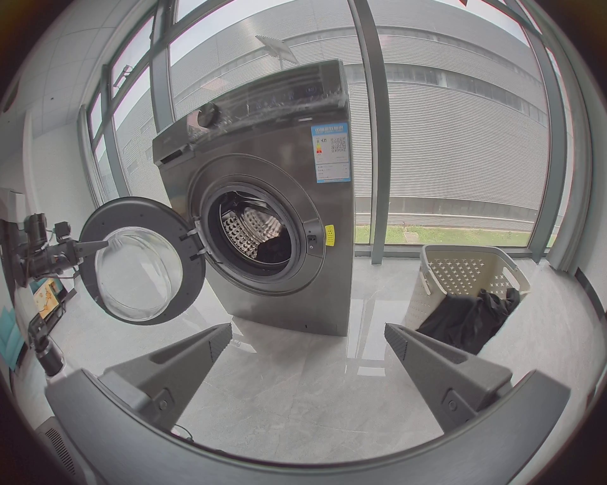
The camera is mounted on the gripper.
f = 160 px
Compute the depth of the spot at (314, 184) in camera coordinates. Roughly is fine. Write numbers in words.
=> thirty-two centimetres
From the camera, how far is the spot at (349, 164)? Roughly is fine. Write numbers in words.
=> twenty-nine centimetres
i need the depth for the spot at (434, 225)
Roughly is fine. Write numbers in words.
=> eighty-nine centimetres
